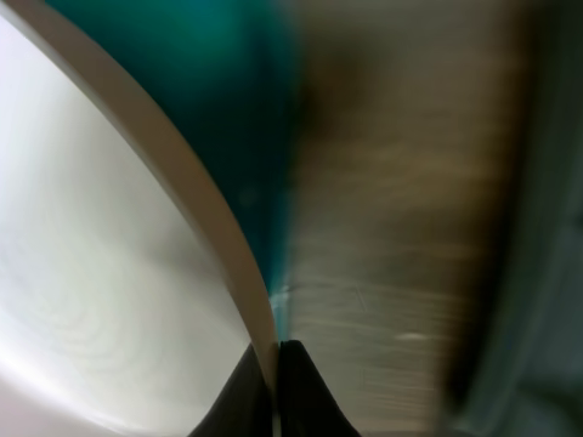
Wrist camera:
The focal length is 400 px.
(1) Give the depth of point column 26, row 296 relative to the camera. Use m.
Solution: Approx. 0.134 meters
(2) Give the depth of point column 507, row 345 relative to the camera. Use m.
Solution: Approx. 0.174 meters
(3) Give the depth of point column 258, row 365 relative to the camera. Use m.
Solution: Approx. 0.077 meters
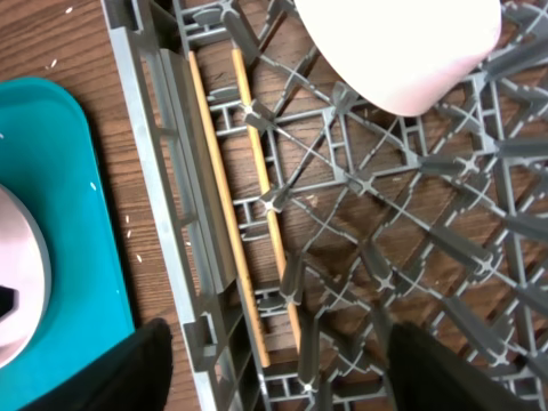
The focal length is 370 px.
(4) Give the depth of point column 240, row 143 relative to the camera. Use m.
Solution: Approx. 0.285 meters
(5) Give the depth of point column 178, row 224 relative to the camera. Use m.
Solution: Approx. 0.205 meters
(6) Give the depth of point column 521, row 31 relative to the camera. Use m.
Solution: Approx. 0.236 meters
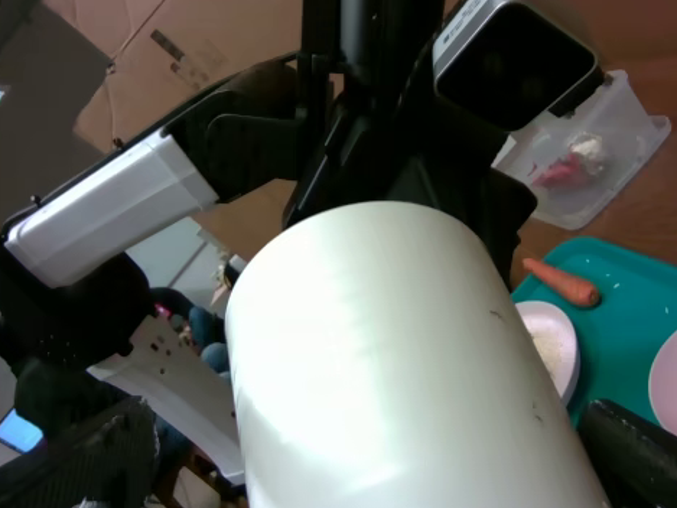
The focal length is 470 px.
(7) Give the depth of point column 350, row 311 relative to the camera. Use m.
Solution: Approx. 0.084 meters
(8) Give the depth of point column 65, row 94 relative to the camera. Use m.
Solution: Approx. 3.300 meters
(9) Give the depth of point column 358, row 67 relative to the camera. Use m.
Solution: Approx. 0.227 meters
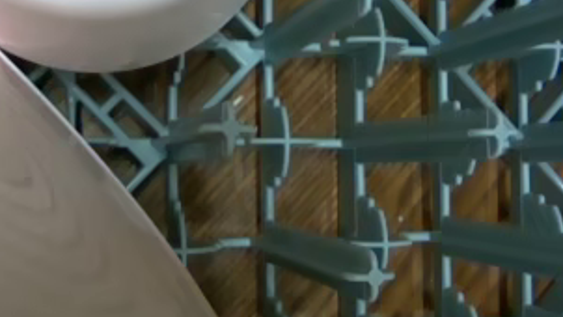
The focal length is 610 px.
(10) Give the depth of point column 144, row 0 relative to the camera. Use m.
Solution: Approx. 0.140 meters
(11) Give the depth of point column 506, row 166 relative to the camera. Use m.
Solution: Approx. 0.281 meters
(12) Give the depth of point column 511, row 297 relative to the camera. Use m.
Solution: Approx. 0.281 meters
